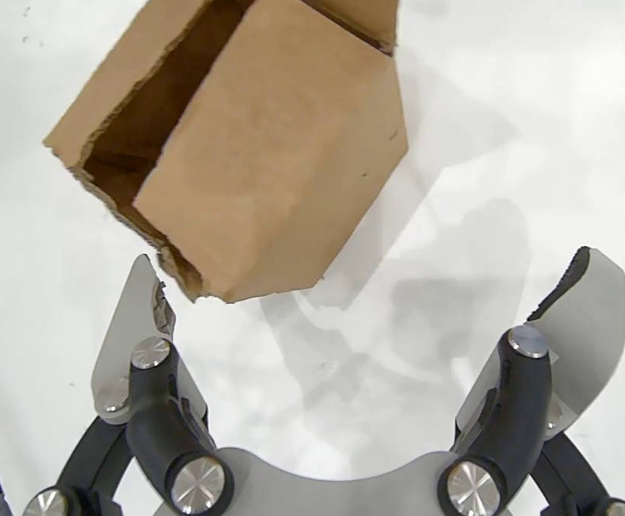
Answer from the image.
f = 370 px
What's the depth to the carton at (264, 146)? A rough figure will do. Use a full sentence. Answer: The distance from the camera to the carton at (264, 146) is 98 millimetres.
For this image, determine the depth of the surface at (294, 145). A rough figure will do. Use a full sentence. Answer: The surface at (294, 145) lies at roughly 96 millimetres from the camera.
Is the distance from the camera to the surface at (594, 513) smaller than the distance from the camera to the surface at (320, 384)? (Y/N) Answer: Y
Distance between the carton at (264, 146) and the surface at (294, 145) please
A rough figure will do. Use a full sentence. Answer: Measured point to point, the carton at (264, 146) and the surface at (294, 145) are 8 millimetres apart.
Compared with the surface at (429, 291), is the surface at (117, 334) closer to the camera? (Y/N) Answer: Y
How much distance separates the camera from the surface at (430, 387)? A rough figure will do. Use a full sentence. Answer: The range from the camera to the surface at (430, 387) is 160 millimetres.
